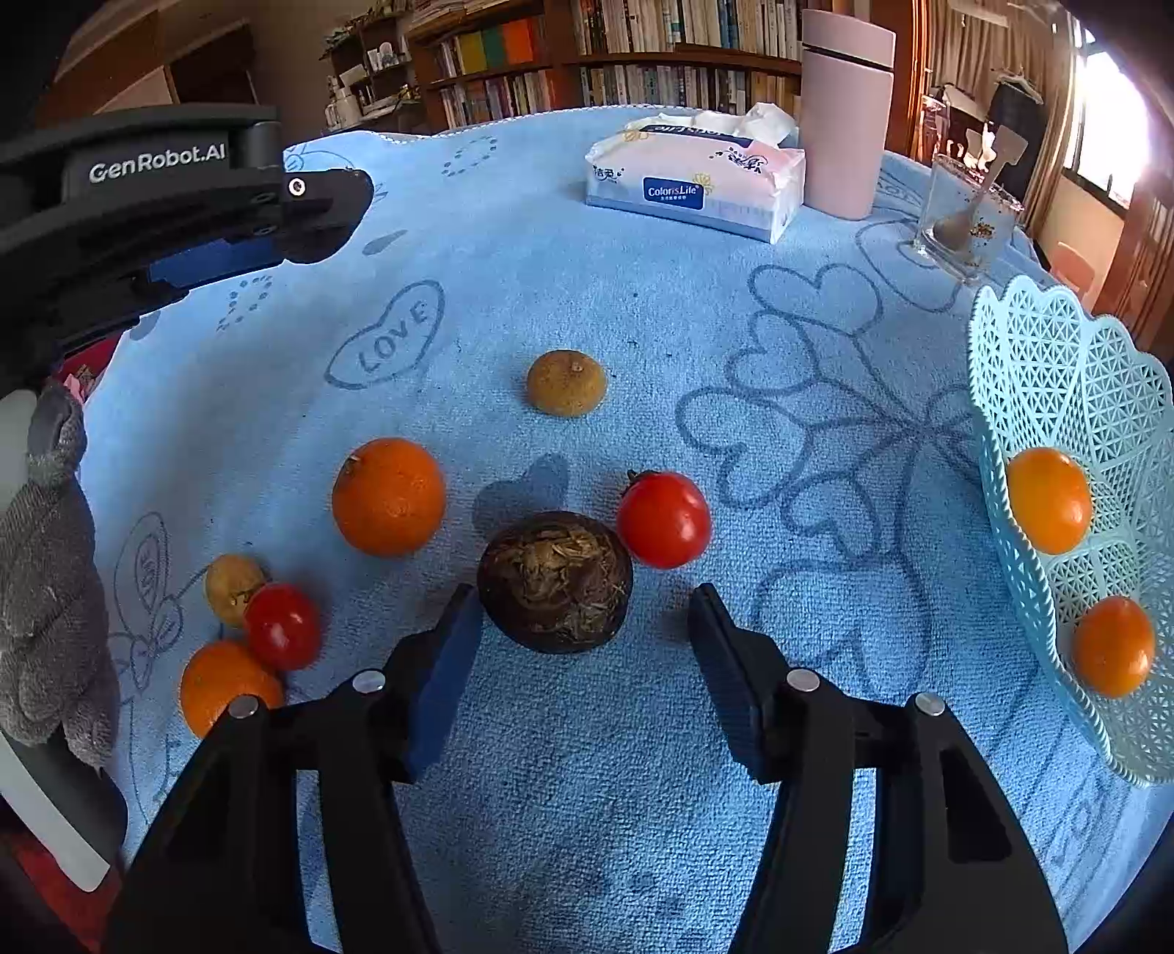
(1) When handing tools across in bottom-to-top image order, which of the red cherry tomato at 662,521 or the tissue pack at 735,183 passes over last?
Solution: the tissue pack
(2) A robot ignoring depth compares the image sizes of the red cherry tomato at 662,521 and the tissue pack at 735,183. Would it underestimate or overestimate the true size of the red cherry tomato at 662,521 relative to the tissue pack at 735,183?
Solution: overestimate
